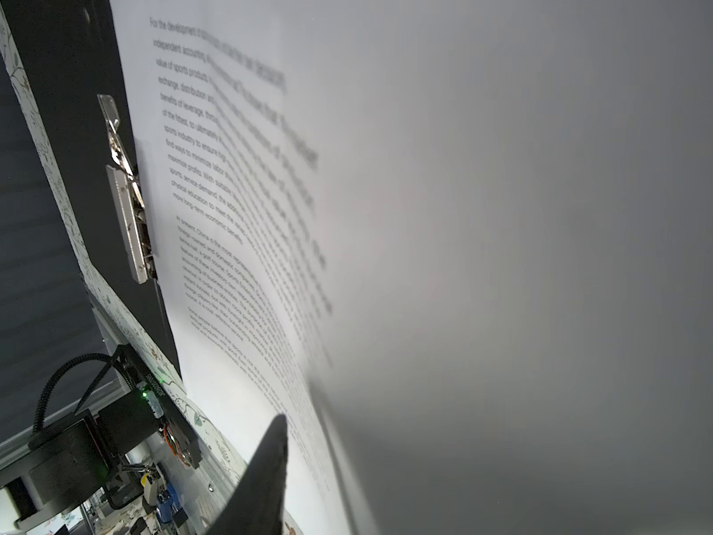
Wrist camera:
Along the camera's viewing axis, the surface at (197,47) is 3.7in out.
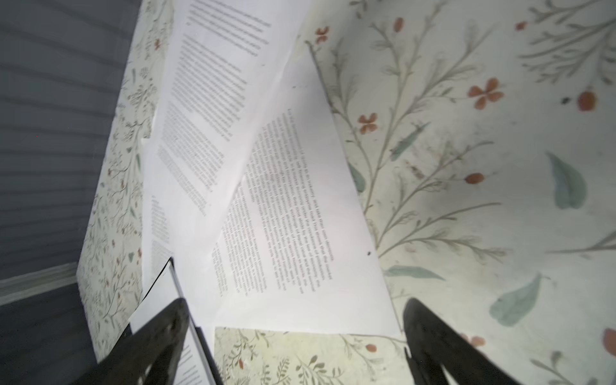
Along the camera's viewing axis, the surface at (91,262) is 23.4in out.
